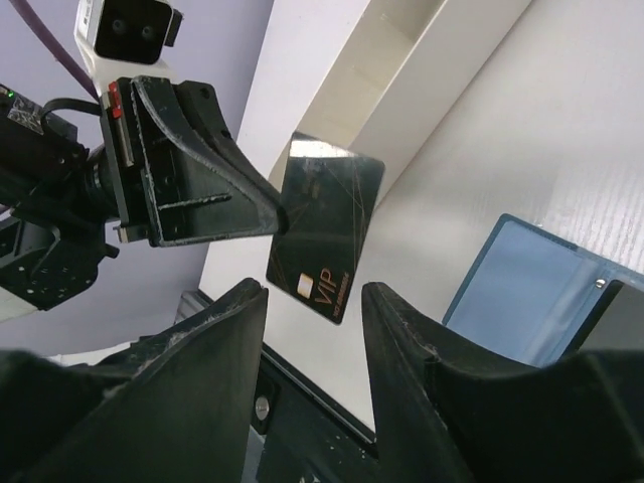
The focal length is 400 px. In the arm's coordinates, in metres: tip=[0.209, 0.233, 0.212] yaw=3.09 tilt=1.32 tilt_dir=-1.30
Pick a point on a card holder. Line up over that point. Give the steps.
Card holder: pixel (523, 292)
Going straight down, the gripper lands at: (538, 319)
Error right in the image ≈ -0.005 m
Error up in the image ≈ 0.019 m
Image right, in the arm's axes = (cos(yaw), sin(yaw)) = (cos(3.09), sin(3.09)) = (-0.999, 0.052)
Image up, in the arm's axes = (-sin(yaw), cos(yaw)) = (-0.052, -0.999)
Move = error right · image right + error up · image up = -0.005 · (-0.999, 0.052) + 0.019 · (-0.052, -0.999) = (0.004, -0.019) m
Goal = tip + move = (0.209, 0.233) + (0.004, -0.019) = (0.213, 0.214) m
Distance to move = √(0.004² + (-0.019)²) = 0.019 m
Lined up already (within 0.02 m)? 0.019 < 0.02, so yes
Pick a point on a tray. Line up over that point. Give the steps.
Tray: pixel (403, 69)
Going straight down, the gripper lands at: (538, 319)
Error right in the image ≈ -0.047 m
Error up in the image ≈ 0.198 m
Image right, in the arm's axes = (cos(yaw), sin(yaw)) = (cos(3.09), sin(3.09)) = (-0.999, 0.052)
Image up, in the arm's axes = (-sin(yaw), cos(yaw)) = (-0.052, -0.999)
Move = error right · image right + error up · image up = -0.047 · (-0.999, 0.052) + 0.198 · (-0.052, -0.999) = (0.037, -0.200) m
Goal = tip + move = (0.209, 0.233) + (0.037, -0.200) = (0.246, 0.033) m
Distance to move = √(0.037² + (-0.200)²) = 0.203 m
Lined up already (within 0.02 m)? 0.203 ≥ 0.02, so no
